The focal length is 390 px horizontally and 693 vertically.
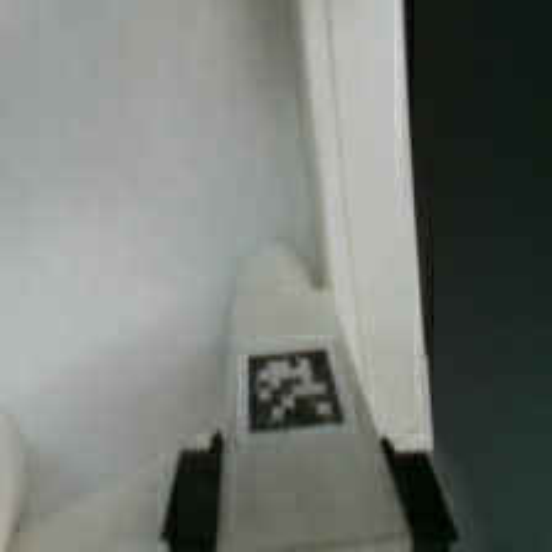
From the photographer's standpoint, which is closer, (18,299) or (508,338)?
(18,299)

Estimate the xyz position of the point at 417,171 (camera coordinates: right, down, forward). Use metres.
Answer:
(0.051, -0.021, 0.144)

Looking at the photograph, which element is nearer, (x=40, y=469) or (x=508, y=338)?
(x=40, y=469)

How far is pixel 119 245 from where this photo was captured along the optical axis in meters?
0.137

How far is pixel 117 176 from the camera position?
132 mm

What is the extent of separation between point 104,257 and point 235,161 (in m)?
0.050

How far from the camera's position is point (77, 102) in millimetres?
126

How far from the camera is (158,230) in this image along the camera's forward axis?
0.137 meters

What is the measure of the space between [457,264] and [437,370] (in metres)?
0.026

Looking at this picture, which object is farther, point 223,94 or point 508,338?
point 508,338

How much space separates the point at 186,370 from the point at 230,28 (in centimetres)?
6.7

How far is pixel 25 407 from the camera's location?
5.36 inches

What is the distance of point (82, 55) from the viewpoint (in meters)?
0.124

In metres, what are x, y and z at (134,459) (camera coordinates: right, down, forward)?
(-0.049, 0.036, 0.132)

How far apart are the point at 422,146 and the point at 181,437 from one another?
10.3 centimetres

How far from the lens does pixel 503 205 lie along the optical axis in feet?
0.495

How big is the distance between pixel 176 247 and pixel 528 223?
0.136 metres

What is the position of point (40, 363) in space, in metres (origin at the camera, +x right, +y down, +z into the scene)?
(-0.087, 0.019, 0.142)

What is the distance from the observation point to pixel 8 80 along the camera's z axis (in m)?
0.122

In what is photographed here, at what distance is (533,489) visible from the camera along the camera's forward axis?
182 mm

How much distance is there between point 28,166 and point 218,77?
64mm
